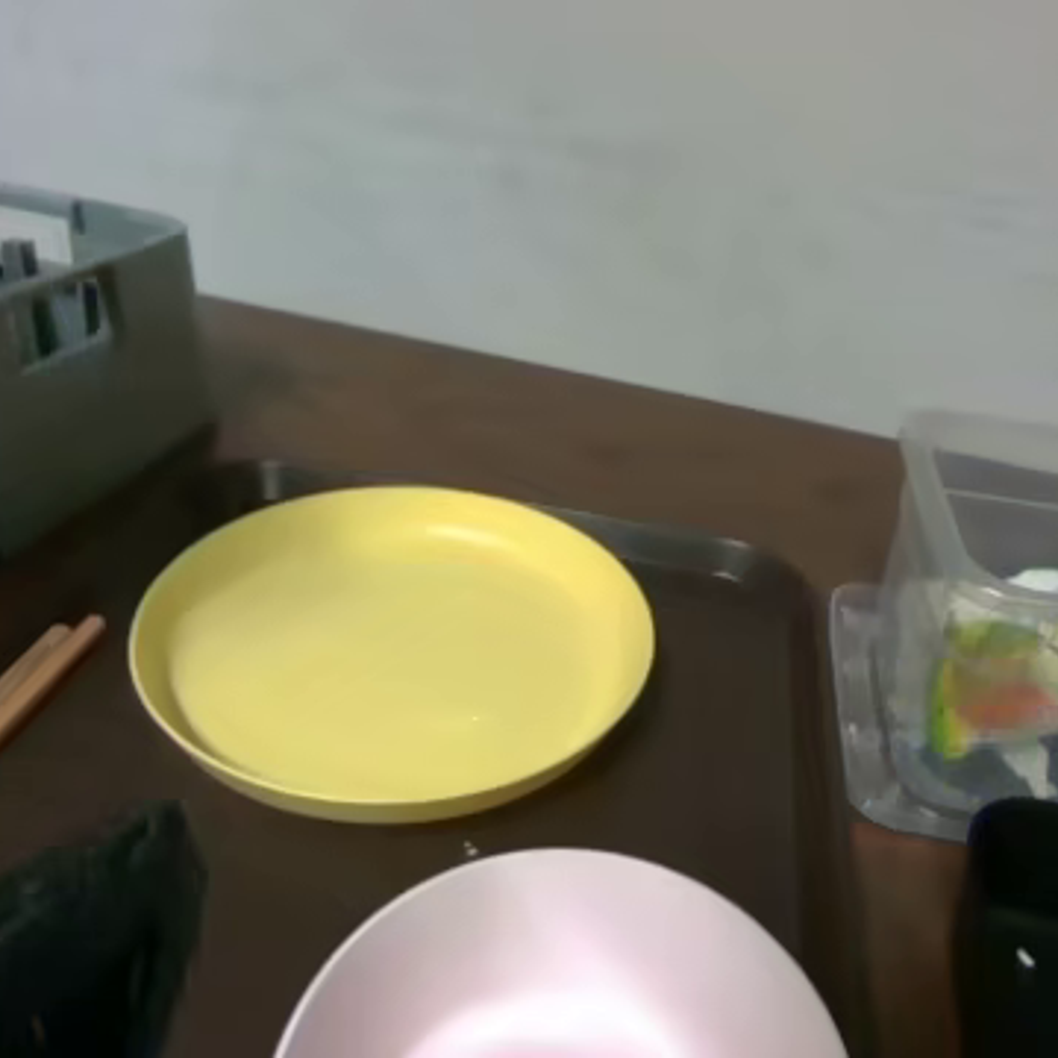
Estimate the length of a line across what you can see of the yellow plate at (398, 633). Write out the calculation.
Real size ≈ 17.9 cm
Edge pixels: (130, 655), (650, 655)
Size in pixels = 650 − 130 = 520 px
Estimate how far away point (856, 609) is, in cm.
42.4
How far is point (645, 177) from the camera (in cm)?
56.5
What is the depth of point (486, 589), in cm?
40.2
